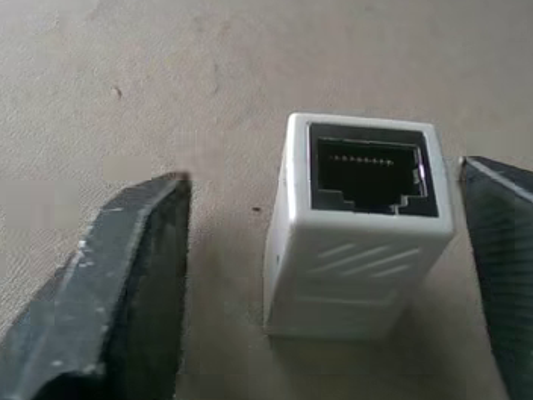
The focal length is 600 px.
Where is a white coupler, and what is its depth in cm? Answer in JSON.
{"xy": [359, 228], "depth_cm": 8.1}
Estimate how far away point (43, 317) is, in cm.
6.0
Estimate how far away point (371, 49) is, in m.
0.13
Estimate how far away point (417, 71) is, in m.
0.13
